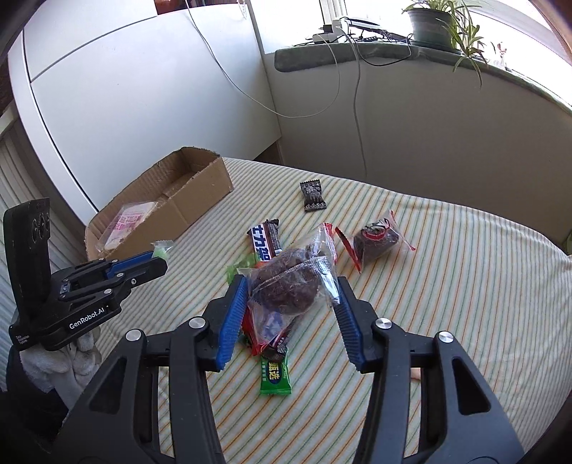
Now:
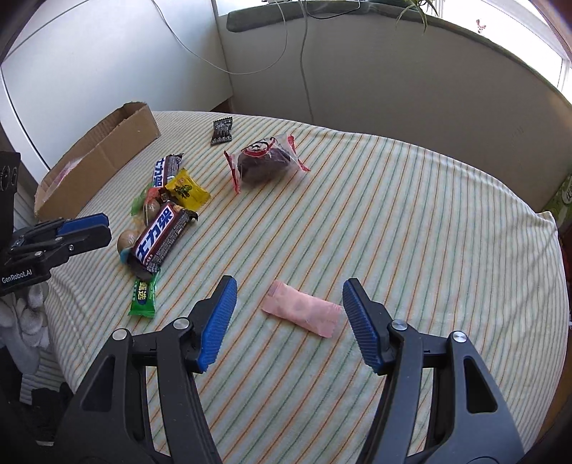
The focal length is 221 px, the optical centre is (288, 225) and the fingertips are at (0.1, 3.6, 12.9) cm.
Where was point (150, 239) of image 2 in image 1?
[277, 322]
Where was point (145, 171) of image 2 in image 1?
[231, 232]
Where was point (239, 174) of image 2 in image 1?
[358, 255]
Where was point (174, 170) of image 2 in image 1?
[277, 241]
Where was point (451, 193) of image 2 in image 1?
[511, 254]
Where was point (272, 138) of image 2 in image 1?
[387, 220]
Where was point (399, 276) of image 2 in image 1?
[481, 333]
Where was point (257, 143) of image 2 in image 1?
[376, 226]
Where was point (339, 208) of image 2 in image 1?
[439, 282]
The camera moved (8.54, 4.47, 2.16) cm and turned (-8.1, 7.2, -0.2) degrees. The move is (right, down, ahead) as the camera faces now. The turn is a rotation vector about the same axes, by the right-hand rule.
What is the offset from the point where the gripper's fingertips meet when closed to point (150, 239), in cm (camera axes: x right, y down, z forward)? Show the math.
In image 1: (277, 322)
Lens distortion: too large to triangulate
Depth by eye ≈ 16.0 cm
Right of the camera ≈ -11.7 cm
Down from the camera ≈ 1.2 cm
From the fingertips = (right, down, depth) - fingertips = (-11.7, 1.2, 16.0) - (0.1, 3.6, 12.9) = (-11.8, -2.4, 3.1) cm
Between the fingers? no
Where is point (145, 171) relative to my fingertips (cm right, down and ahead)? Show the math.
In image 1: (231, 232)
Lens distortion: too large to triangulate
Depth by eye ≈ 25.0 cm
Right of the camera ≈ -19.6 cm
Down from the camera ≈ -7.4 cm
From the fingertips = (right, down, depth) - fingertips = (-19.6, -7.4, 25.0) - (0.1, 3.6, 12.9) = (-19.7, -11.0, 12.1) cm
Between the fingers? no
